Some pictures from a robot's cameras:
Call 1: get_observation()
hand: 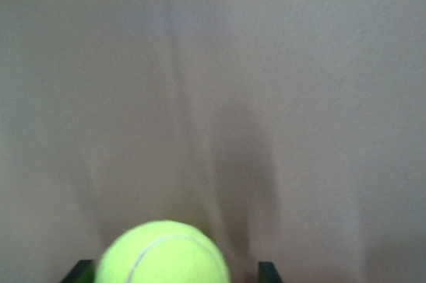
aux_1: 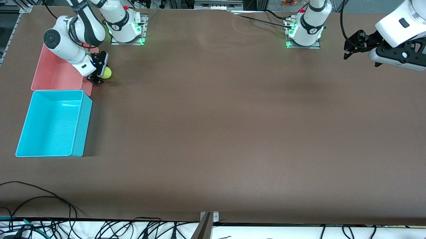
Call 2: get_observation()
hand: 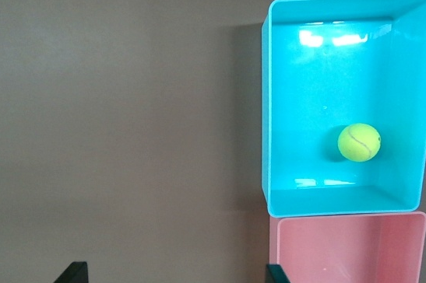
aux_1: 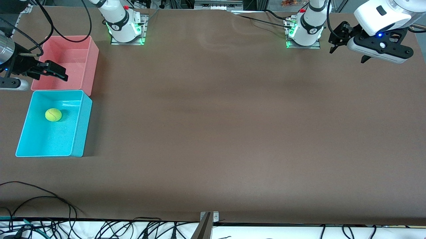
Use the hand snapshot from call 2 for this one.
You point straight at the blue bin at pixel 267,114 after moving one hundred nineteen millimetres to the right and ninety-seven millimetres up.
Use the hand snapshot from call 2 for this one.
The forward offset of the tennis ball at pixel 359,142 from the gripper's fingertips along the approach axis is three hundred thirty-four millimetres.
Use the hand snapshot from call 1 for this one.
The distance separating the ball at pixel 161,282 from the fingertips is thirty-nine millimetres.
